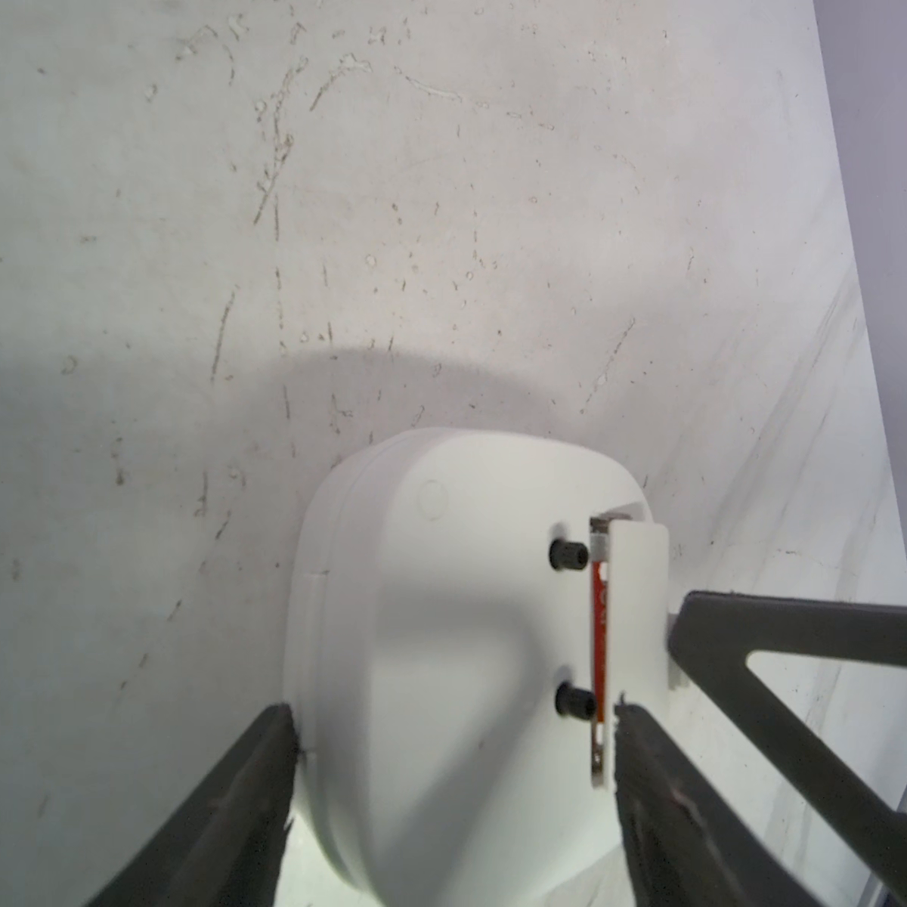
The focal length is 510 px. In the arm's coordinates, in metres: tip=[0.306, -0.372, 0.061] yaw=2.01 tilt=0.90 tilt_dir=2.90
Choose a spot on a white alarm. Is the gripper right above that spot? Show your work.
White alarm: at (439, 629)
Where the gripper would land: (461, 734)
Error right in the image ≈ -0.007 m
Error up in the image ≈ 0.019 m
Image right, in the arm's axes = (cos(yaw), sin(yaw)) = (cos(2.01), sin(2.01)) = (-0.425, 0.905)
Image up, in the arm's axes = (-sin(yaw), cos(yaw)) = (-0.905, -0.425)
Move = error right × image right + error up × image up = -0.007 × (-0.425, 0.905) + 0.019 × (-0.905, -0.425) = (-0.014, -0.014) m
Goal = tip + move = (0.306, -0.372) + (-0.014, -0.014) = (0.292, -0.386) m
Distance to move = √((-0.014)² + (-0.014)²) = 0.01980 m
Lined up (within 0.02 m)? 0.01980 < 0.02, so yes
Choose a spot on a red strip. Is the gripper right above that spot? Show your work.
Red strip: at (598, 621)
Where the gripper would land: (461, 734)
Error right in the image ≈ 0.039 m
Error up in the image ≈ 0.016 m
Image right, in the arm's axes = (cos(yaw), sin(yaw)) = (cos(2.01), sin(2.01)) = (-0.425, 0.905)
Image up, in the arm's axes = (-sin(yaw), cos(yaw)) = (-0.905, -0.425)
Move = error right × image right + error up × image up = 0.039 × (-0.425, 0.905) + 0.016 × (-0.905, -0.425) = (-0.031, 0.028) m
Goal = tip + move = (0.306, -0.372) + (-0.031, 0.028) = (0.275, -0.344) m
Distance to move = √((-0.031)² + 0.028²) = 0.042 m
Lined up (within 0.02 m)? 0.042 ≥ 0.02, so no
